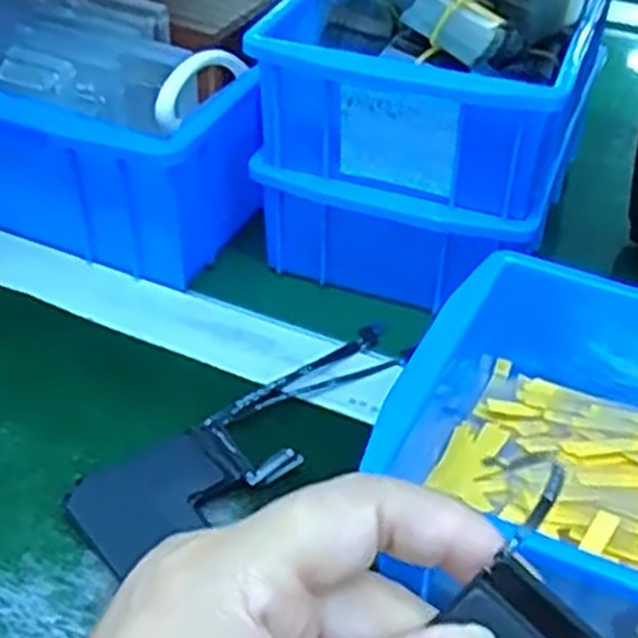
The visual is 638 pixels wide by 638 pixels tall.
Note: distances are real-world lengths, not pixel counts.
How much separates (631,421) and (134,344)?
0.707 ft

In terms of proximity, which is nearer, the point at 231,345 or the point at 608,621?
the point at 608,621

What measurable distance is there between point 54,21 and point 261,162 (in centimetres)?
16.3

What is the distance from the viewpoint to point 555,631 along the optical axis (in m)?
0.190

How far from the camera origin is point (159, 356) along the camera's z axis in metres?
0.415

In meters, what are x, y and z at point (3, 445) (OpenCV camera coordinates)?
(-0.127, 0.051, 0.369)

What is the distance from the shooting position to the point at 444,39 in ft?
1.300

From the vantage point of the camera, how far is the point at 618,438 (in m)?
0.343

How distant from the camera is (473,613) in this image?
0.189 m

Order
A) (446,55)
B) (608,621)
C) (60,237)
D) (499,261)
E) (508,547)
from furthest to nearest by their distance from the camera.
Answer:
(60,237), (446,55), (499,261), (608,621), (508,547)

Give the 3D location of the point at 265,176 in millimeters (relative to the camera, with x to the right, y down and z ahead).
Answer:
(-25, -65, 425)

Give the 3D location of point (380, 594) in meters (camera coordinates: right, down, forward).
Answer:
(0.013, 0.059, 0.195)

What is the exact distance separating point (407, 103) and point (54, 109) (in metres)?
0.157

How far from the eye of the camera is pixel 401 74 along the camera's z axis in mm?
375

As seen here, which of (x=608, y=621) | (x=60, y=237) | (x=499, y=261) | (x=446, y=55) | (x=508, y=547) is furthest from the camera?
(x=60, y=237)

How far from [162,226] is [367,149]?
100 millimetres

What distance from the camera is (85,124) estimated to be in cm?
41.0

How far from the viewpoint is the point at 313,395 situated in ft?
1.299

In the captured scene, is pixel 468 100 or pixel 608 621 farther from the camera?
pixel 468 100

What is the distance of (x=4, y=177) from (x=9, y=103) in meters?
0.051

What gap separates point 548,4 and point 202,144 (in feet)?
0.534

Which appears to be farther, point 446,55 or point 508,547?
point 446,55

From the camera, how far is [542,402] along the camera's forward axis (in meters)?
0.365
